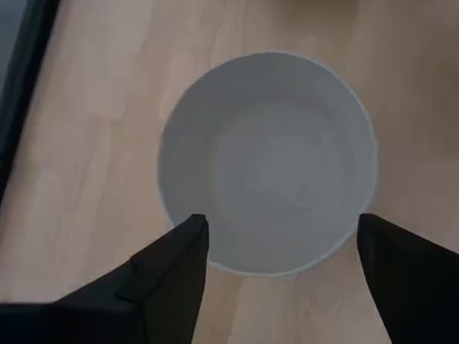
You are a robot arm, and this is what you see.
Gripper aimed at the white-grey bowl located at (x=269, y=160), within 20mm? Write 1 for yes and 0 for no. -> 0
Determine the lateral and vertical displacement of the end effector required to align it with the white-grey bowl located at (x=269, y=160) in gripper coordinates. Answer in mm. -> right 2mm, down 47mm
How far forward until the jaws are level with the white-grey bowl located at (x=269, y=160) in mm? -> 208mm
